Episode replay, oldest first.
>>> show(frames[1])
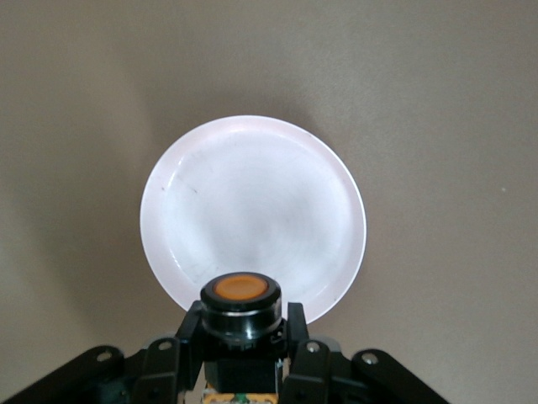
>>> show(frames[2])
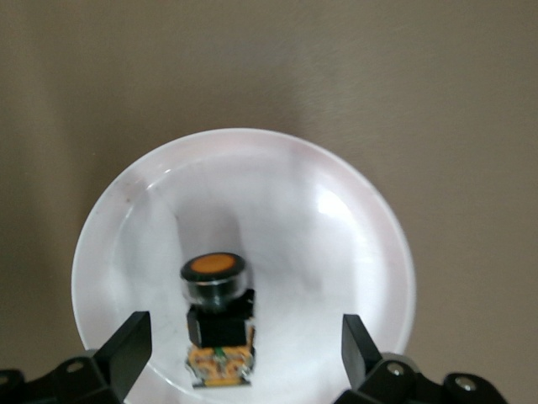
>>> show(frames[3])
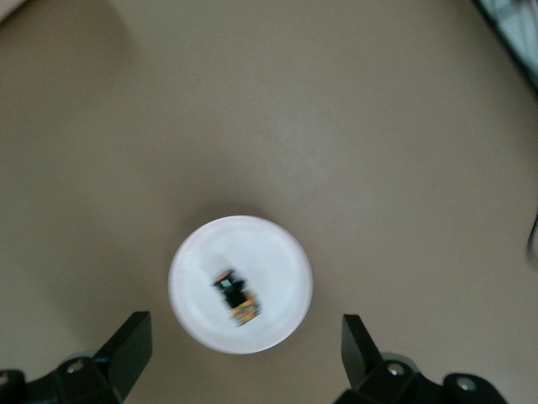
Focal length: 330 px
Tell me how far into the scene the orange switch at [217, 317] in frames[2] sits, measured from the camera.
approx. 0.16 metres
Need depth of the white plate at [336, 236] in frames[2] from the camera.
approx. 0.18 metres
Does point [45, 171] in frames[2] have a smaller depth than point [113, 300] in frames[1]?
yes
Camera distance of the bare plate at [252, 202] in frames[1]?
approx. 0.27 metres
